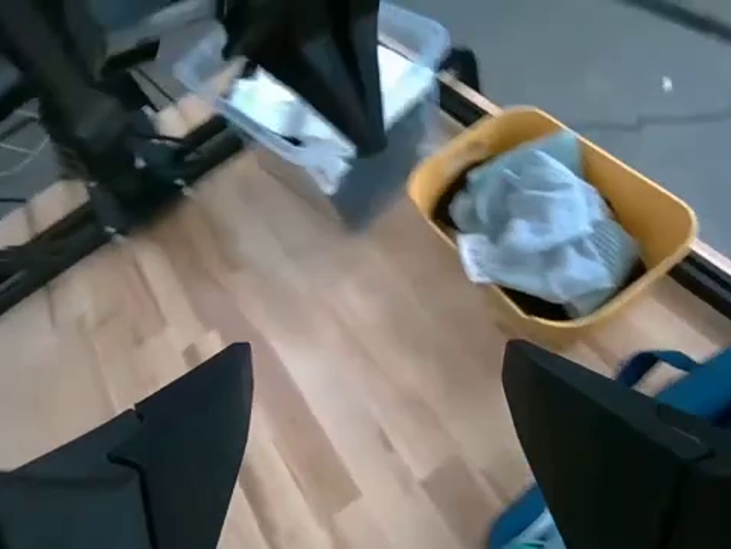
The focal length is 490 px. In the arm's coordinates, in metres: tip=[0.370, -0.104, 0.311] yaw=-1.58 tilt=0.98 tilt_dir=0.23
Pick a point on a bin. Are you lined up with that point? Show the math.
Bin: pixel (657, 218)
Spot straight below the gripper: (497, 527)
Offset right in the image ~ 0.162 m
Offset up in the image ~ 0.207 m
Image right, in the arm's axes = (cos(yaw), sin(yaw)) = (cos(-1.58), sin(-1.58)) = (-0.009, -1.000)
Image up, in the arm's axes = (-sin(yaw), cos(yaw)) = (1.000, -0.009)
Move = offset right * image right + offset up * image up = 0.162 * (-0.009, -1.000) + 0.207 * (1.000, -0.009) = (0.206, -0.164) m
Target = tip + move = (0.370, -0.104) + (0.206, -0.164) = (0.576, -0.268) m
Distance to move = sqrt(0.206**2 + (-0.164)**2) = 0.263 m
Lined up (within 0.02 m)? 0.263 >= 0.02, so no
